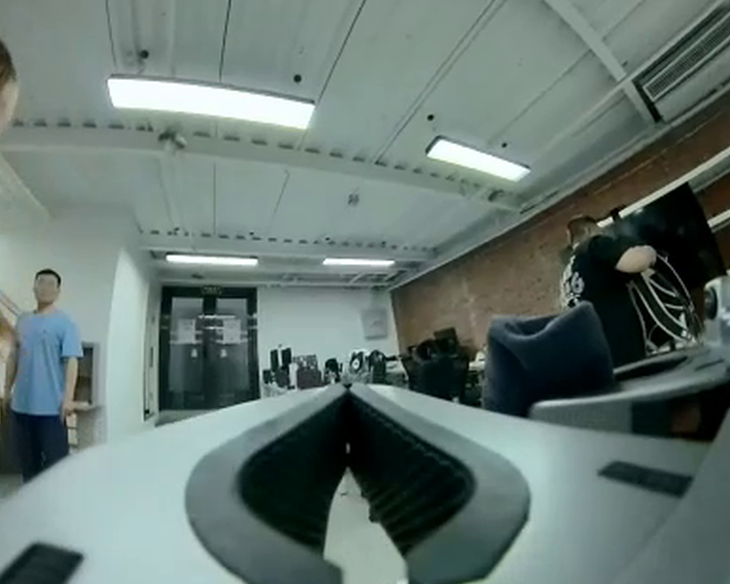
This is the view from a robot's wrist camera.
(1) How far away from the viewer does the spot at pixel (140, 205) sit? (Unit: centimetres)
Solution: Looks like 260.3 cm.
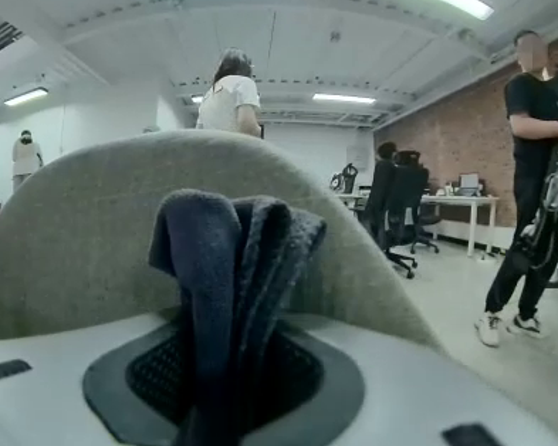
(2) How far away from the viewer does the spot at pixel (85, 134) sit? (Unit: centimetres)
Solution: Looks like 241.9 cm.
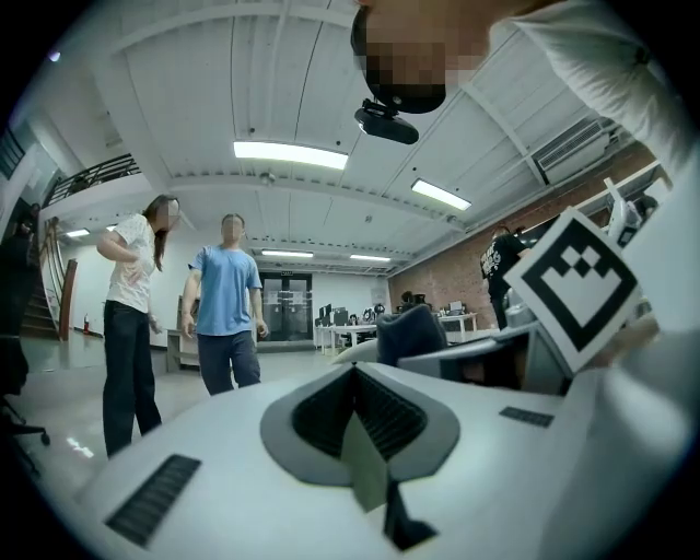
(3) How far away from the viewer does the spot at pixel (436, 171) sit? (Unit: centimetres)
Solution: Looks like 207.8 cm.
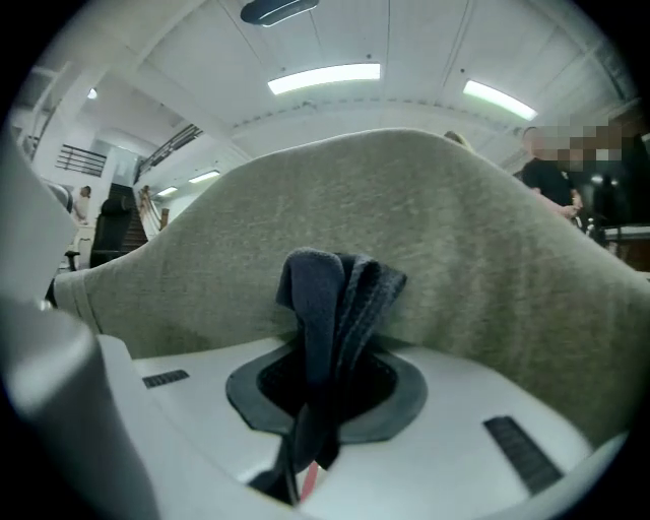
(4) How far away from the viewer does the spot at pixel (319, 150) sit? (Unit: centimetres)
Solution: Looks like 15.3 cm.
